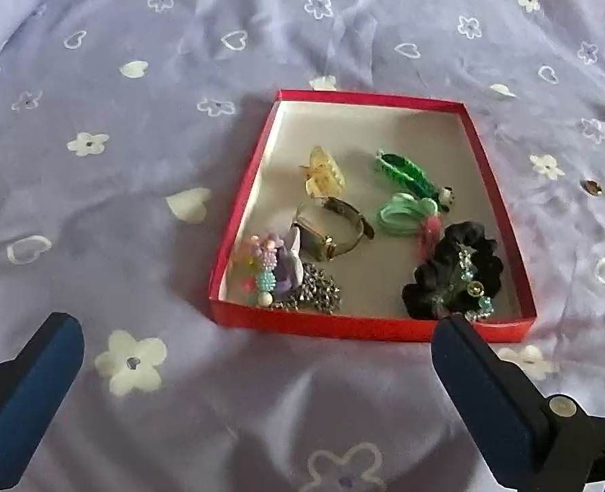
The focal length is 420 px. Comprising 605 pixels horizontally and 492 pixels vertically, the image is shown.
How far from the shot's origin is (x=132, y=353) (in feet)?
0.743

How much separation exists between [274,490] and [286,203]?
0.225 m

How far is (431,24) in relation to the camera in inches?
21.66

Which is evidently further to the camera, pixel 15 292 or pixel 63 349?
pixel 15 292

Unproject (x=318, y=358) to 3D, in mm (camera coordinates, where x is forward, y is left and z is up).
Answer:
(236, -10, -65)

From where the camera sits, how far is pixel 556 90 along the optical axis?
1.682 ft

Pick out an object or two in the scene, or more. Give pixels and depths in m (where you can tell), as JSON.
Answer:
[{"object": "gold bangle", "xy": [334, 226]}, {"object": "black scrunchie", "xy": [456, 277], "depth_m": 0.269}, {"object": "shallow red box", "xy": [507, 240], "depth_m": 0.293}]

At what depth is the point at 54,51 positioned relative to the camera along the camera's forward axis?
0.475 metres

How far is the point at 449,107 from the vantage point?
427 millimetres

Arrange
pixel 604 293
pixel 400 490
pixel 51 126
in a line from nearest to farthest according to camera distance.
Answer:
pixel 400 490, pixel 604 293, pixel 51 126

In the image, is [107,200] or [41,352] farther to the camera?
[107,200]

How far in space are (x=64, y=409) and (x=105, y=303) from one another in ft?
0.260

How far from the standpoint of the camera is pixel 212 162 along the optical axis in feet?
1.208

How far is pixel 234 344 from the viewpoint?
0.248 meters

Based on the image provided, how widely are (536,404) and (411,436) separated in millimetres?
132

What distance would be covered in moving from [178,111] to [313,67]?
0.194 meters

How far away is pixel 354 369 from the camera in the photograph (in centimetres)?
22.3

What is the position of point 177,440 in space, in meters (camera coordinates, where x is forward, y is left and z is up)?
(0.194, 0.061, -0.103)
